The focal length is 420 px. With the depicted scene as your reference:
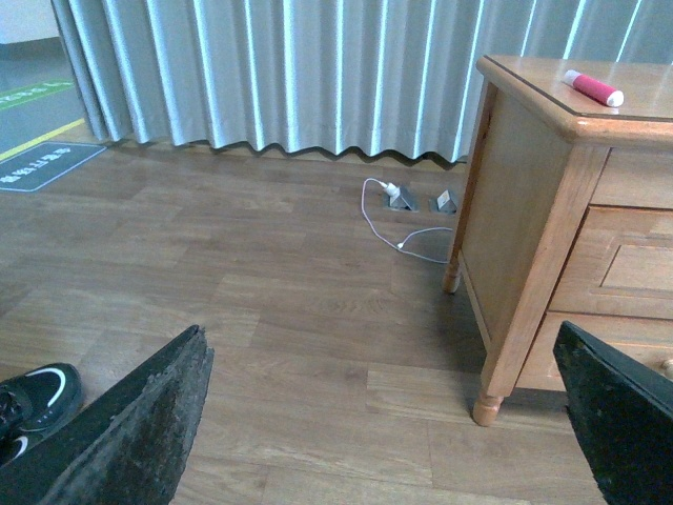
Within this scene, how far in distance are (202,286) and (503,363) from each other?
0.707 metres

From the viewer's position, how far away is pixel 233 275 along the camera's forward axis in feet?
3.473

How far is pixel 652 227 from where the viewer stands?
468 mm

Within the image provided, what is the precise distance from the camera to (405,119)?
166.1cm

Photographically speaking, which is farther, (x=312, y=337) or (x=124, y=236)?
(x=124, y=236)

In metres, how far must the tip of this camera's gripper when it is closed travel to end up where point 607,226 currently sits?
0.477

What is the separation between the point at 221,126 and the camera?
1718mm

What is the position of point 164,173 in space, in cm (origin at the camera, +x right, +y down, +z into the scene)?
(-65.6, -32.8, 159.9)

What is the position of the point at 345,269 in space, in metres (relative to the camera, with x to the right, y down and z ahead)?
(0.024, 0.029, 1.090)

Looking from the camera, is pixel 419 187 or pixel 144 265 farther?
pixel 419 187

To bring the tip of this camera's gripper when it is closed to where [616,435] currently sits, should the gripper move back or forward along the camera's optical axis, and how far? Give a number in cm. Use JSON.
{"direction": "back", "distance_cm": 2.3}

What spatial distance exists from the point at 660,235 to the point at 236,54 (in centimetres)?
151.4

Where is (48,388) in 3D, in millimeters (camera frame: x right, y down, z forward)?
(-462, 209, 669)

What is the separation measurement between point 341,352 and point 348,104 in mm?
1125

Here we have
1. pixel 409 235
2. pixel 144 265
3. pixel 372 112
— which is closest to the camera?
pixel 144 265

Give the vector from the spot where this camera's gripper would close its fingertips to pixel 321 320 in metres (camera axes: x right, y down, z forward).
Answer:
(-0.042, 0.115, 0.828)

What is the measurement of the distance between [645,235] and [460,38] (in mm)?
1252

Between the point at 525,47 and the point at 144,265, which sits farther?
the point at 525,47

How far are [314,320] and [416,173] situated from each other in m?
0.950

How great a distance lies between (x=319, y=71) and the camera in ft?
5.205

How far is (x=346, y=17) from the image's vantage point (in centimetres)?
145.7

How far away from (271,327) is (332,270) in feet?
0.830

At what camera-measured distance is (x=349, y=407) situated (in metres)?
0.736

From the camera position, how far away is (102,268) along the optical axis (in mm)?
1065

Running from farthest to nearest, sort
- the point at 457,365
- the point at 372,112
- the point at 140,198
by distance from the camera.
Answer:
1. the point at 372,112
2. the point at 140,198
3. the point at 457,365

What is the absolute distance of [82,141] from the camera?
187.6 centimetres

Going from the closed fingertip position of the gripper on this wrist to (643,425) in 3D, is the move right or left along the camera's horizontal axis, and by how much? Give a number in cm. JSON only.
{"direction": "right", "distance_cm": 4.5}
